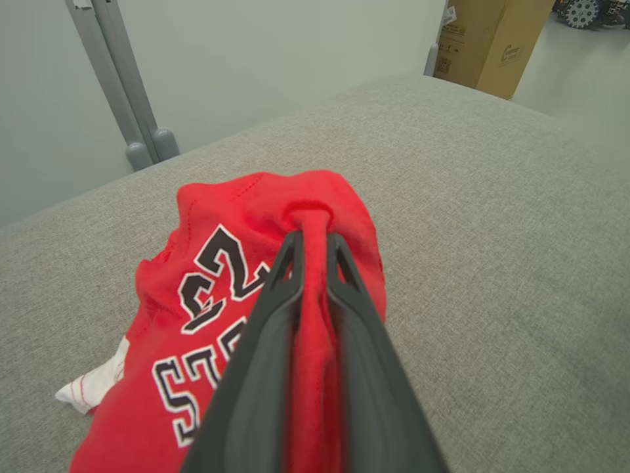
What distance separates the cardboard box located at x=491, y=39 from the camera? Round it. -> Its depth is about 92 centimetres.
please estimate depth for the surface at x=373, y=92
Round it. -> 48 centimetres.
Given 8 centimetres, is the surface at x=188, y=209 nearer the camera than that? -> No.
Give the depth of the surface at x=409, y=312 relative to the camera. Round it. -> 21 centimetres.
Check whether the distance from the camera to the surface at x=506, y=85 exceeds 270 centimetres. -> No.
